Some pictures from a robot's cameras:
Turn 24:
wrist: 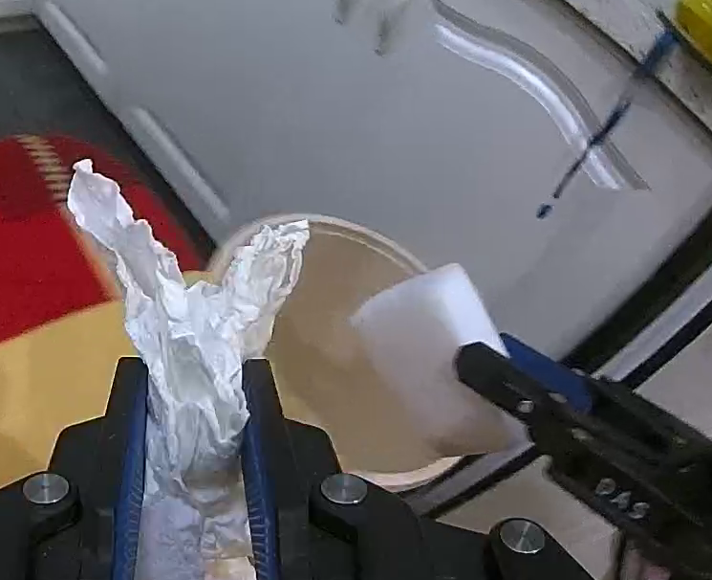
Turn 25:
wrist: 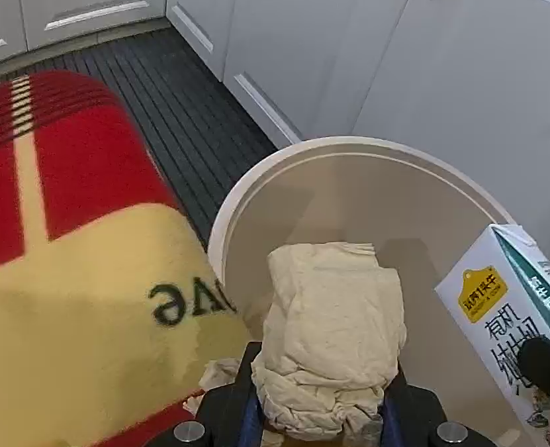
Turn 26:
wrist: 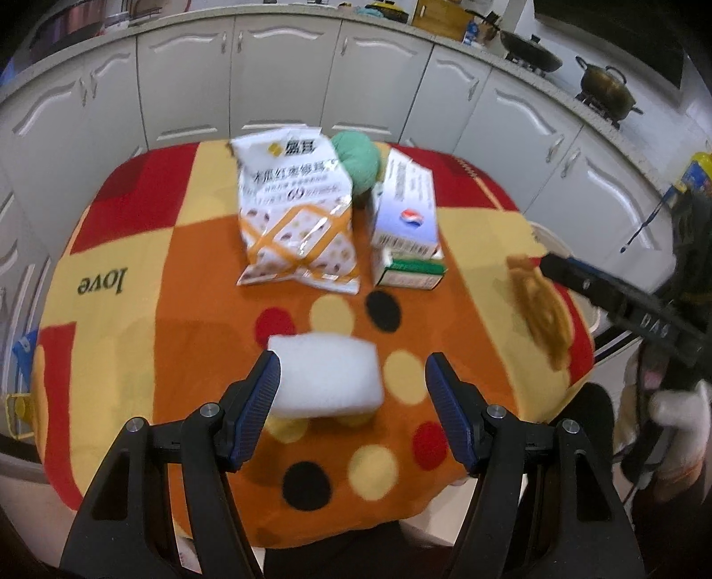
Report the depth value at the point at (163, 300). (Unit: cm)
16.5 cm.
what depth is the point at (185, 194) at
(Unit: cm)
22.6 cm.
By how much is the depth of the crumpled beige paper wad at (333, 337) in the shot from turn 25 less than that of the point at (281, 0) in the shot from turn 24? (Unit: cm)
66.2 cm.
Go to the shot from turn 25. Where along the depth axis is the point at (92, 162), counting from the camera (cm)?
18.5 cm.
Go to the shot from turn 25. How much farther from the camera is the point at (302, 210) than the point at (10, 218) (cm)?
20.3 cm.
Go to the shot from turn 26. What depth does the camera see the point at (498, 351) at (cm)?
20.0 cm.
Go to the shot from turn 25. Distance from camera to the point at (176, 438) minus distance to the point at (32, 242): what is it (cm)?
-7.9 cm.
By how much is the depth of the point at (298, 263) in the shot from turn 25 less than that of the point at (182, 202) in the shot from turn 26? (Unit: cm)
12.5 cm.
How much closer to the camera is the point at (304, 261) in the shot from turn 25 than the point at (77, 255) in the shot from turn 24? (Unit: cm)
21.9 cm.
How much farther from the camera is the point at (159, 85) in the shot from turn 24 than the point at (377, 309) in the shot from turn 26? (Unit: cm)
78.2 cm.
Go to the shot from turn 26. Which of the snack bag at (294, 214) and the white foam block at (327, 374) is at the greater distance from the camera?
The snack bag.
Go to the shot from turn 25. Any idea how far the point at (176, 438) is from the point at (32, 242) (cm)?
12.1 cm.
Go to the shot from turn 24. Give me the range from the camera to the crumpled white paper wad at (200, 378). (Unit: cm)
10.2 cm.
